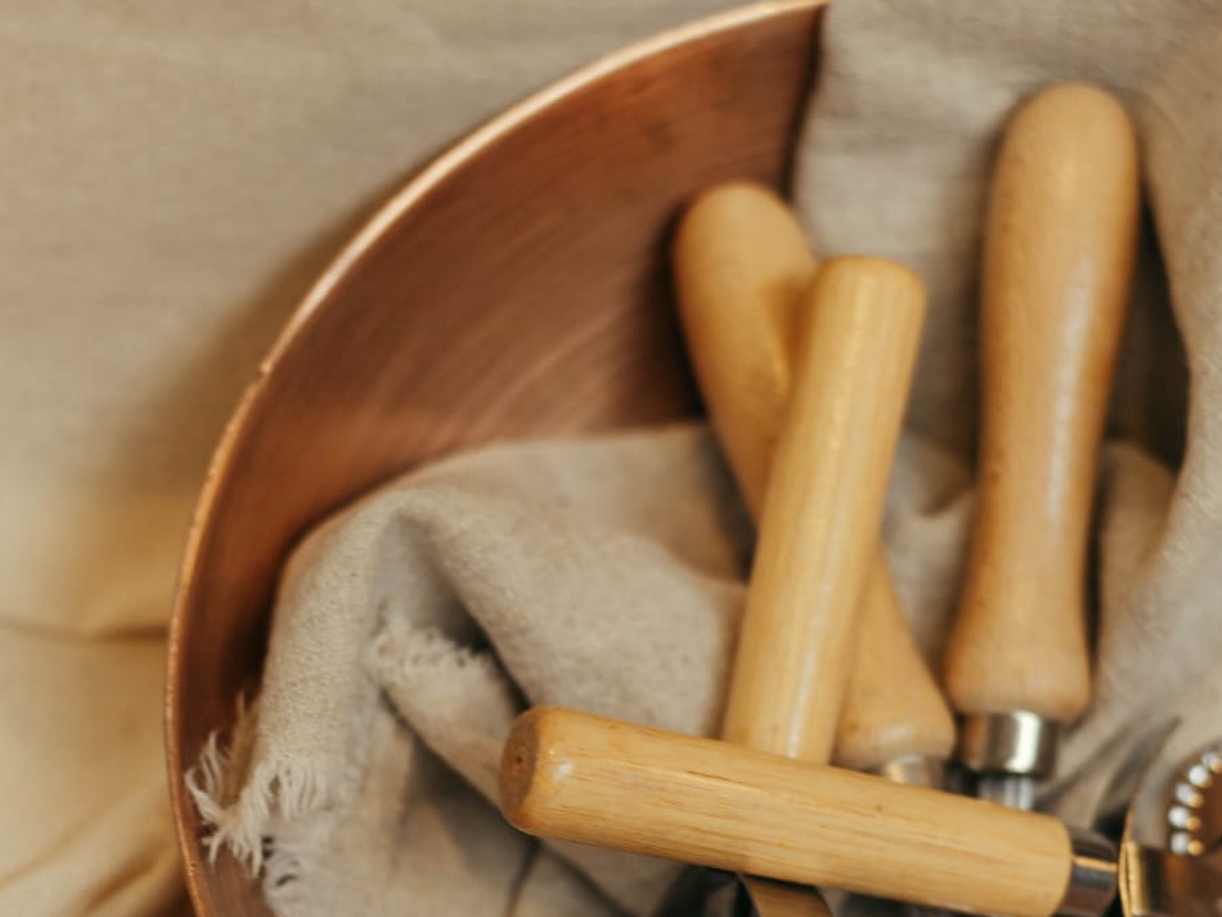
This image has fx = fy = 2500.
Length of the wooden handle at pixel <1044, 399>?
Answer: 9.9 centimetres
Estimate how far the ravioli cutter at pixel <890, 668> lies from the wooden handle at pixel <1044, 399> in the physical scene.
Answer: 5.0 centimetres
